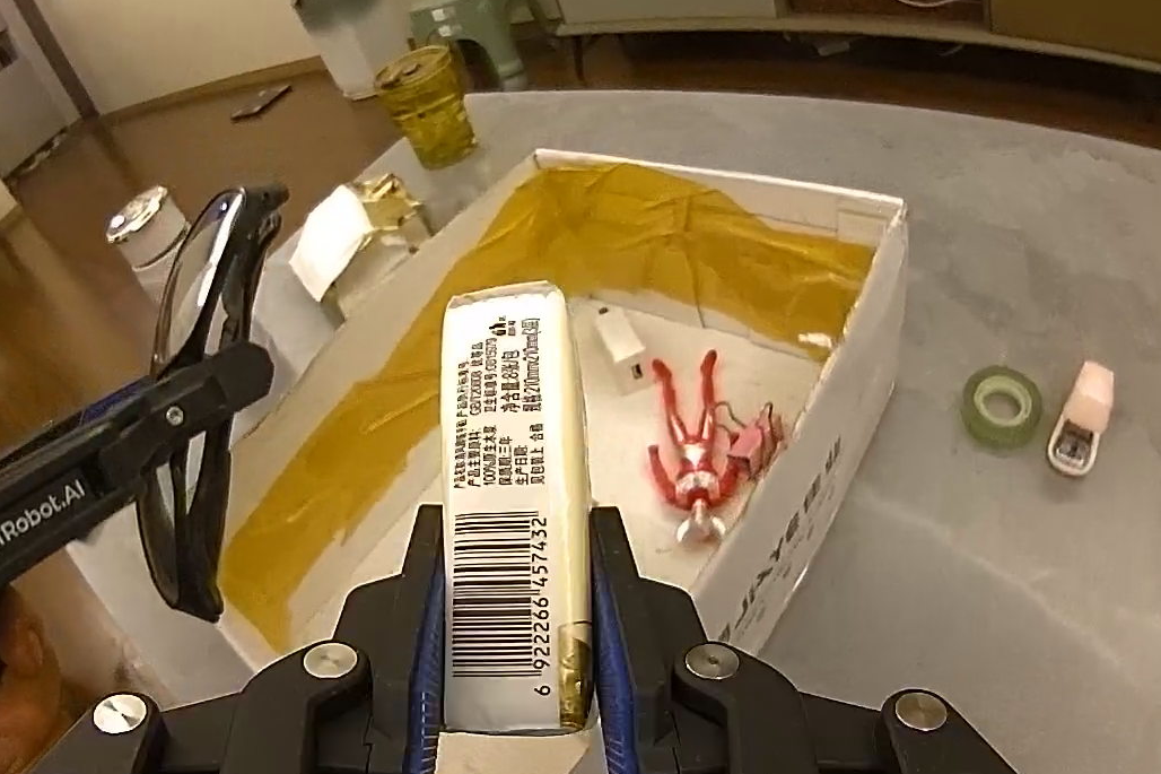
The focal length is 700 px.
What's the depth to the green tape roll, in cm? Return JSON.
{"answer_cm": 30.4}
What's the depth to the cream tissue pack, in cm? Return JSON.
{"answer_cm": 10.8}
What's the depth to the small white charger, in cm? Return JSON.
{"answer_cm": 40.2}
